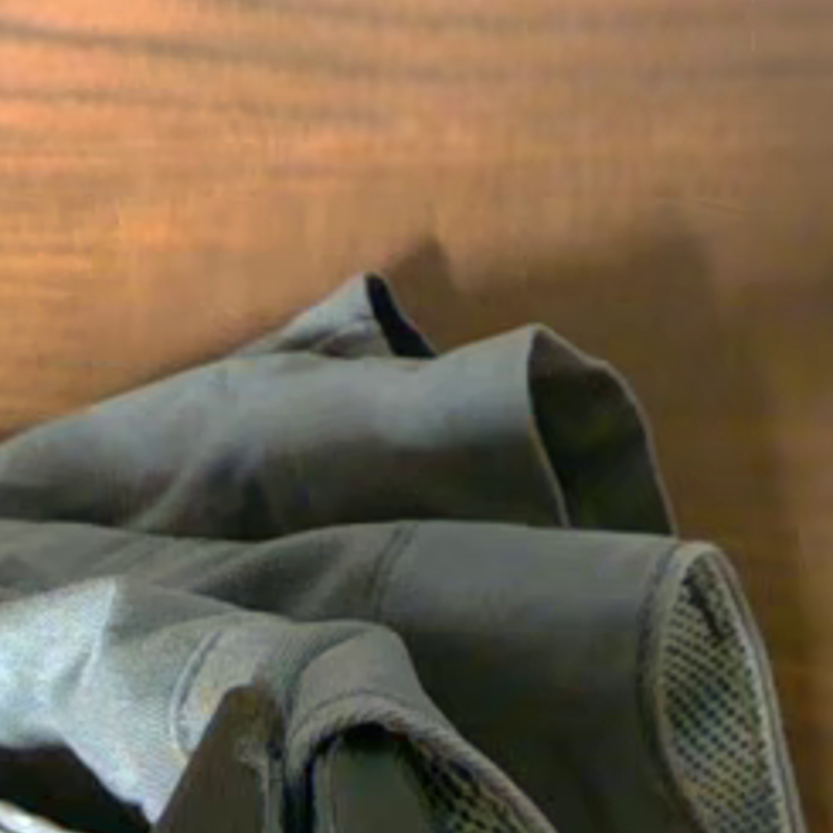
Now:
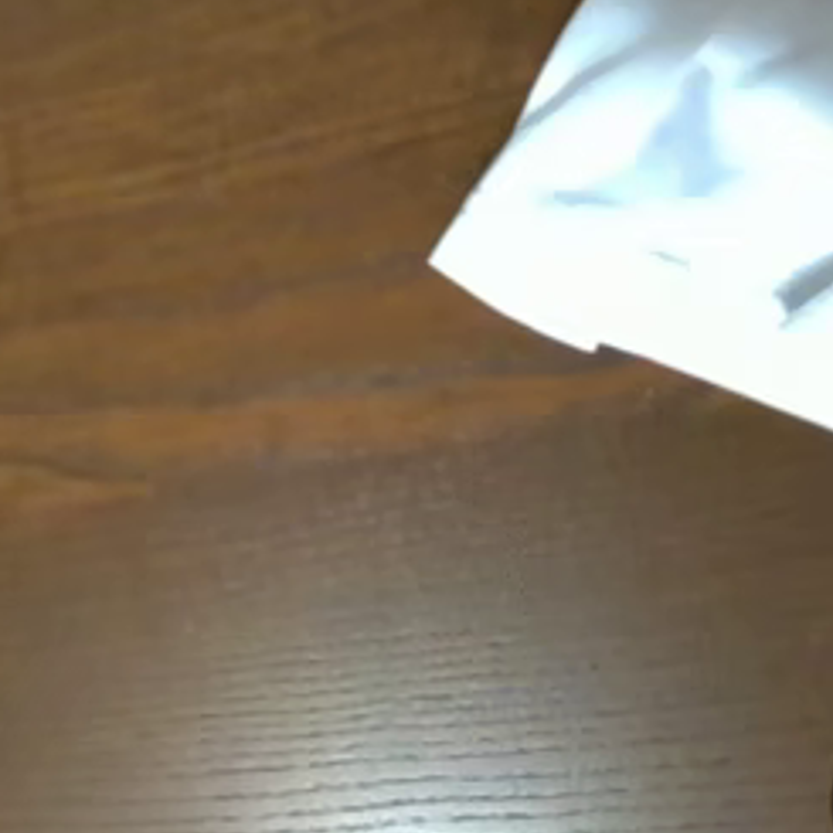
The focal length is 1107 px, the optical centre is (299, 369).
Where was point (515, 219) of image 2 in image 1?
out of view
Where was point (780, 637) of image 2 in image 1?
out of view
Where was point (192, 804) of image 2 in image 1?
out of view
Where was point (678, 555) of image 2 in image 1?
out of view
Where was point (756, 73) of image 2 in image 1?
out of view
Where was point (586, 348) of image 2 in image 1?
out of view
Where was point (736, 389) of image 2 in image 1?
out of view
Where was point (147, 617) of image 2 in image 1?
out of view
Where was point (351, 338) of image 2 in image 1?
out of view
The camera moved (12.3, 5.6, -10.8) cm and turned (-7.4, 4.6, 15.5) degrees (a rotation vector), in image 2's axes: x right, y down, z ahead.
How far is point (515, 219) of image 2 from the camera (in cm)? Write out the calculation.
Match in image 1: out of view, so can't triangulate
Estimated depth ≈ 25.7 cm
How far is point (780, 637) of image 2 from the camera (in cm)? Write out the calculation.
Match in image 1: out of view, so can't triangulate
Estimated depth ≈ 25.3 cm
